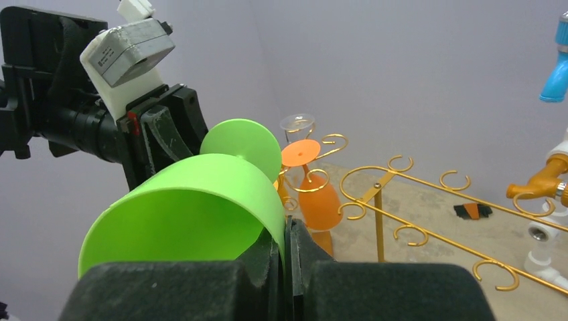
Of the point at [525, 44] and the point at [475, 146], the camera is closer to the point at [525, 44].
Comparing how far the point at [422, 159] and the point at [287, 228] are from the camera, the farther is the point at [422, 159].
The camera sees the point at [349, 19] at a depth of 69.8 centimetres.
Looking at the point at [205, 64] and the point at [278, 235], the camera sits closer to the point at [278, 235].
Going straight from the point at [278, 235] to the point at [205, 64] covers 77.3 centimetres.
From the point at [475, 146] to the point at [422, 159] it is 13.4 centimetres.
